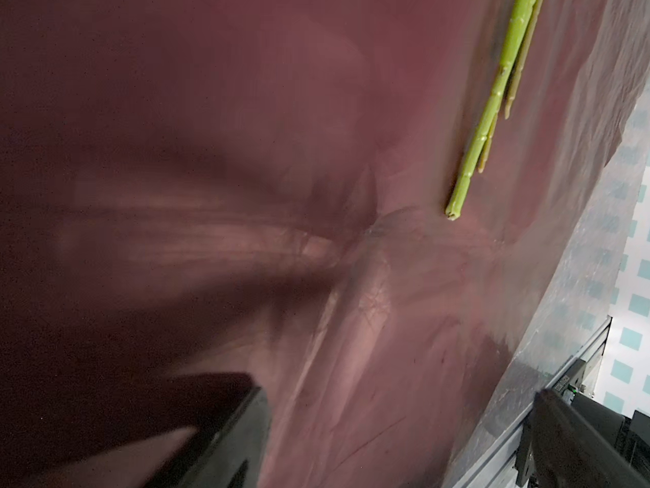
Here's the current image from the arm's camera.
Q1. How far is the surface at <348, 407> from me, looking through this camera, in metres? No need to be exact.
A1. Approximately 0.13 m.

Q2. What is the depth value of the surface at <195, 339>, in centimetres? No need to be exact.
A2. Close to 9 cm.

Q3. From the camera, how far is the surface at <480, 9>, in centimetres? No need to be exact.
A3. Somewhere near 12 cm.

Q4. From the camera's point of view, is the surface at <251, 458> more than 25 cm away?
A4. No.

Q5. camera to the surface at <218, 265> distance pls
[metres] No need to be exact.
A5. Depth: 0.09 m.

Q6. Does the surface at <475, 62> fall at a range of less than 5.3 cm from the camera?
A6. No.

